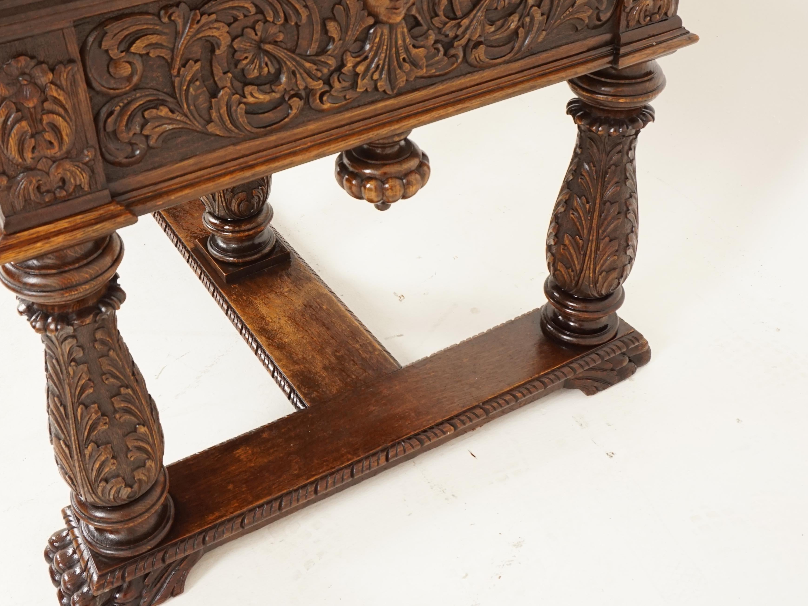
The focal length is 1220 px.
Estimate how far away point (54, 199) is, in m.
1.005
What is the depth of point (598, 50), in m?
1.233
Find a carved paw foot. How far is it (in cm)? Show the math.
Position in the image: (112, 599)
Endpoints: (51, 580), (182, 589)
Size in the image = sqrt((182 - 51)^2 + (589 - 580)^2) = 131 px
True size: about 13.7 cm
Distance from the camera = focal length * true size / size in the image = 1220 * 13.7 / 131 = 127.6 cm
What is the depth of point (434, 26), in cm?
111.6
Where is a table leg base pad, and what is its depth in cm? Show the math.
Position in the image: (322, 425)
Endpoints: (49, 559), (624, 325)
Size in the image = sqrt((624 - 49)^2 + (559 - 325)^2) = 621 px
True size: about 71.9 cm
Distance from the camera = focal length * true size / size in the image = 1220 * 71.9 / 621 = 141.3 cm
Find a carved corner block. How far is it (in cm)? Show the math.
Position in the image: (31, 131)
Endpoints: (10, 42), (52, 220)
Size in the image = sqrt((52 - 10)^2 + (220 - 42)^2) = 183 px
True size: about 14.5 cm
Distance from the camera = focal length * true size / size in the image = 1220 * 14.5 / 183 = 96.7 cm
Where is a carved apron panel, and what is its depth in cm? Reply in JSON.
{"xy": [347, 31], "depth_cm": 106.9}
